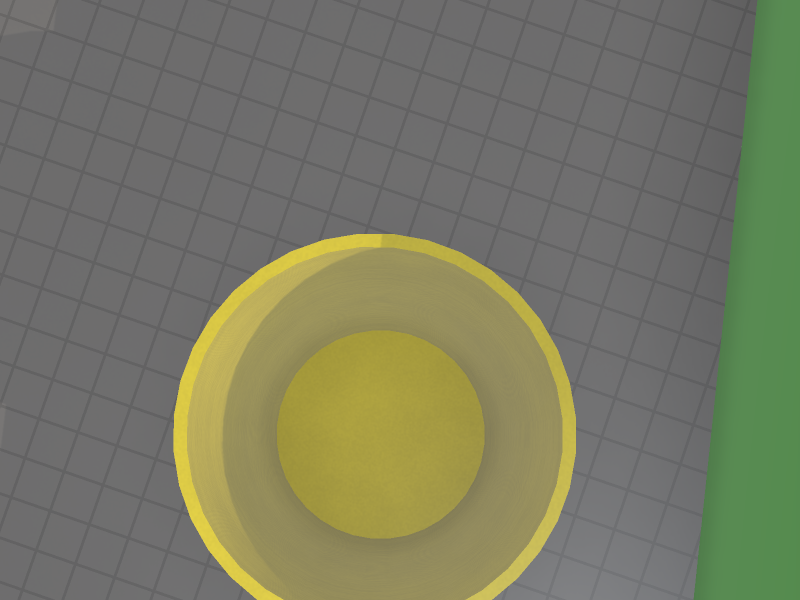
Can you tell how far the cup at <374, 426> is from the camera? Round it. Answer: Close to 59 centimeters.
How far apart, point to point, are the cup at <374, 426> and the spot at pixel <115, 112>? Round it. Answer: Just about 11 centimeters.
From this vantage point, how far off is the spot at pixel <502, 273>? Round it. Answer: Looks like 60 centimeters.
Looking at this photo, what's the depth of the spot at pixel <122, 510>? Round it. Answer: Approximately 59 centimeters.
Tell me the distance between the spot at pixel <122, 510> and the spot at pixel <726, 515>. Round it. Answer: I'd say 16 centimeters.
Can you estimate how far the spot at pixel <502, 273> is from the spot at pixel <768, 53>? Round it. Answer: Straight line: 9 centimeters.
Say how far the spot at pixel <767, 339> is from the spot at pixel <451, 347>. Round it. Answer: Roughly 10 centimeters in a straight line.
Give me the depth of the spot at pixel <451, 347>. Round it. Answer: Roughly 58 centimeters.
